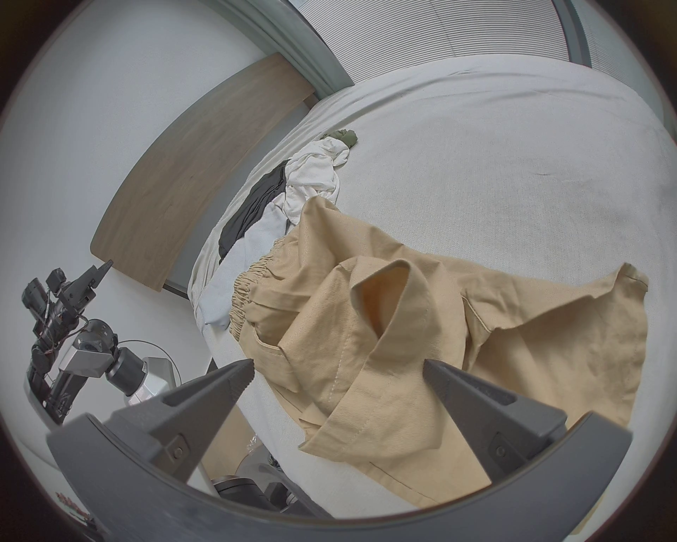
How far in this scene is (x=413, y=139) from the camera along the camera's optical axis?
0.28 metres

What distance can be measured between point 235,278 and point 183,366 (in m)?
0.94

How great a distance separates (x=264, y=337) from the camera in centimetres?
15.3

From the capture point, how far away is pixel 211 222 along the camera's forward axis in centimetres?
74.7

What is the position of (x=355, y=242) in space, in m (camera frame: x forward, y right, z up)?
(0.159, 0.016, 0.026)

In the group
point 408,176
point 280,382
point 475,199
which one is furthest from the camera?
point 408,176

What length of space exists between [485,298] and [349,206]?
0.24 meters

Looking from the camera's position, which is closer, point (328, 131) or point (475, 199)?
point (475, 199)

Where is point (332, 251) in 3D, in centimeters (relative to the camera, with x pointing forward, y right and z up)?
(17.0, -0.5, 1.9)

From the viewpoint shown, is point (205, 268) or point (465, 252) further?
point (205, 268)

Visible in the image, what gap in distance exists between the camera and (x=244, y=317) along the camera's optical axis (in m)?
0.18

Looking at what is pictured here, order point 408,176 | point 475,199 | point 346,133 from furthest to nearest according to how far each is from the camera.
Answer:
point 346,133 > point 408,176 > point 475,199

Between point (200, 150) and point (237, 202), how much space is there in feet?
1.08

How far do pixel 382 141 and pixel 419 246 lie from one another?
275 millimetres

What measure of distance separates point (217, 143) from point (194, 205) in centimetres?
32.4

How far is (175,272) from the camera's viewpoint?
2.184 feet

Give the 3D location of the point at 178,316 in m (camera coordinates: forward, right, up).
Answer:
(0.762, -0.835, -0.235)

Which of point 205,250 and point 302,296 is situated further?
point 205,250

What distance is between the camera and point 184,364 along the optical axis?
31.01 inches

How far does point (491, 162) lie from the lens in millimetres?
174

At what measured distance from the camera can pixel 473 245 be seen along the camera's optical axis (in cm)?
15.8

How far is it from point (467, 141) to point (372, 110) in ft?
1.21

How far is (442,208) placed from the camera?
0.638 ft
